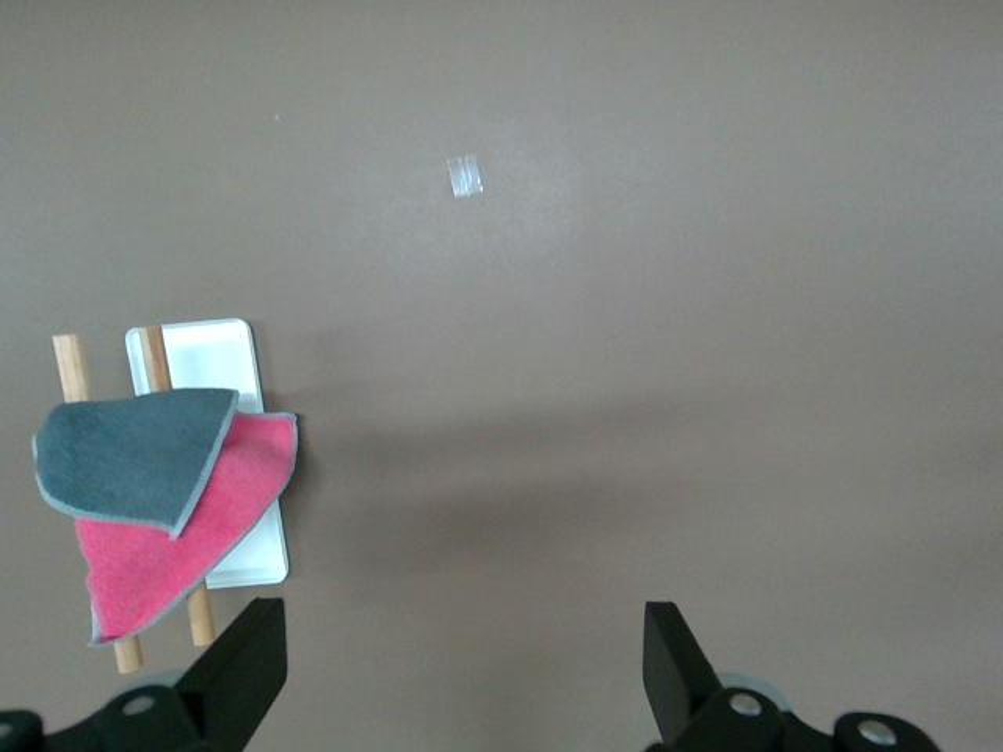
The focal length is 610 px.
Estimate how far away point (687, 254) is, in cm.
51.5
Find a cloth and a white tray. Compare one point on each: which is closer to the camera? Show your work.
Cloth: at (123, 461), depth ≈ 40.7 cm
White tray: at (210, 353), depth ≈ 52.1 cm
Compare the depths: 40.7 < 52.1
Closer: cloth
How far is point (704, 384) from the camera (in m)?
0.532
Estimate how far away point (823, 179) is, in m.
0.506
